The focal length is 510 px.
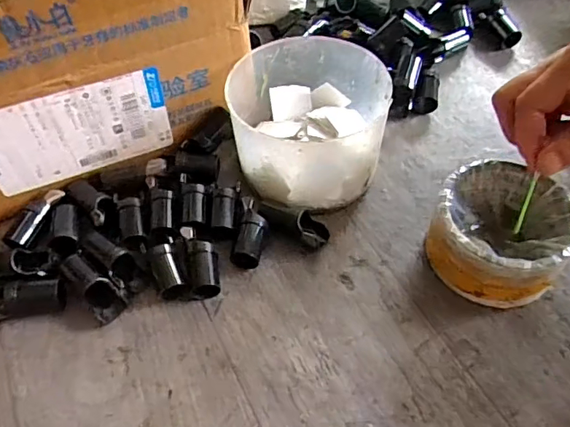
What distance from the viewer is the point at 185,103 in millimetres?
387

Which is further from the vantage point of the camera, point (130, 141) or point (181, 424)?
point (130, 141)

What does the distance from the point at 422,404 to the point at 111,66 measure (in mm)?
288

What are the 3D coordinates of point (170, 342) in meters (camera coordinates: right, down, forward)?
(-0.073, 0.083, 0.328)

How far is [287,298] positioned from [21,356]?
0.174 m

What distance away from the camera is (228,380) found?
31.3 centimetres

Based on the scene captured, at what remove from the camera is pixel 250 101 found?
41.0 centimetres

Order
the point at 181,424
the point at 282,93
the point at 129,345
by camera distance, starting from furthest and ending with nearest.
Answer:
the point at 282,93 → the point at 129,345 → the point at 181,424

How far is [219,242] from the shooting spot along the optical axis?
1.177 feet

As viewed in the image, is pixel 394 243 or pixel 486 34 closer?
pixel 394 243

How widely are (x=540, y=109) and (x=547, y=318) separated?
13.2cm

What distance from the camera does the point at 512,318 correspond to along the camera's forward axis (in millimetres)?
329

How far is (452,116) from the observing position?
1.446 feet

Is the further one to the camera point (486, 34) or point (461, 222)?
point (486, 34)

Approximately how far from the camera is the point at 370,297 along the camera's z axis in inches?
13.45

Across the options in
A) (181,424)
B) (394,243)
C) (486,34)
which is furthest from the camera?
(486,34)

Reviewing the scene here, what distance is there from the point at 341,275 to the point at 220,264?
0.278ft

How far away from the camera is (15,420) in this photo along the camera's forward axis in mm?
303

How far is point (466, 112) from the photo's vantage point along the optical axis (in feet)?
1.453

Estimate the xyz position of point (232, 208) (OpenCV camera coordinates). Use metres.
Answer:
(-0.038, -0.003, 0.370)

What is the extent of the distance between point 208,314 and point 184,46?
0.183m

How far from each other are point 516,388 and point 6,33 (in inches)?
14.14

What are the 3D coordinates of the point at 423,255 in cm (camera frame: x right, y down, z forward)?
(9.7, 2.9, 35.9)
